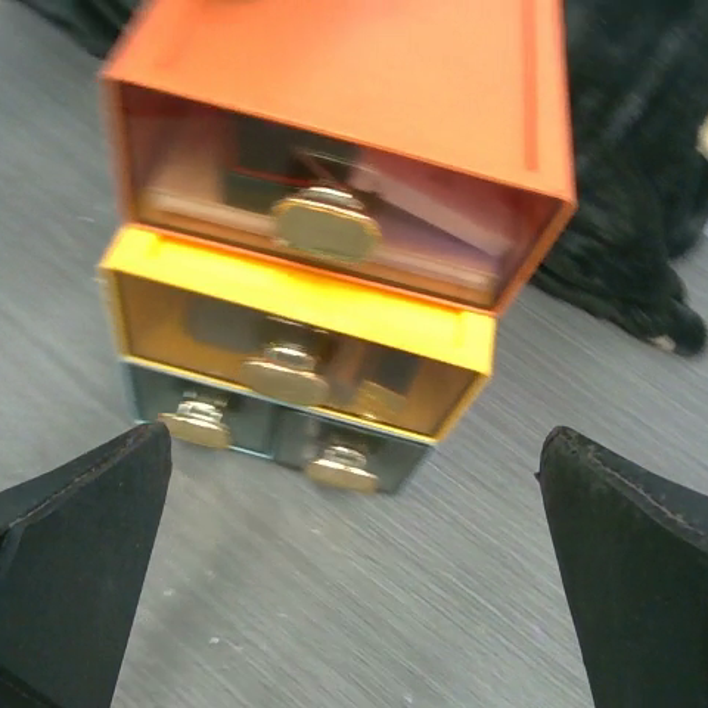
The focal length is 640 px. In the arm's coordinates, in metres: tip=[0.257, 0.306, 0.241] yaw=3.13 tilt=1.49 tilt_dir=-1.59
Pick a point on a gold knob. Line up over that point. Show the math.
Gold knob: at (337, 471)
Going straight down, the gripper lands at: (268, 644)
Offset right in the image ≈ 0.025 m
Offset up in the image ≈ 0.077 m
Image right, in the arm's axes = (cos(yaw), sin(yaw)) = (cos(3.13), sin(3.13)) = (-1.000, 0.012)
Image up, in the arm's axes = (-sin(yaw), cos(yaw)) = (-0.012, -1.000)
Move = offset right × image right + offset up × image up = 0.025 × (-1.000, 0.012) + 0.077 × (-0.012, -1.000) = (-0.026, -0.077) m
Goal = tip + move = (0.257, 0.306) + (-0.026, -0.077) = (0.231, 0.229) m
Length of the move = √((-0.026)² + (-0.077)²) = 0.081 m
Lined up before the move (within 0.02 m)? 0.081 ≥ 0.02, so no
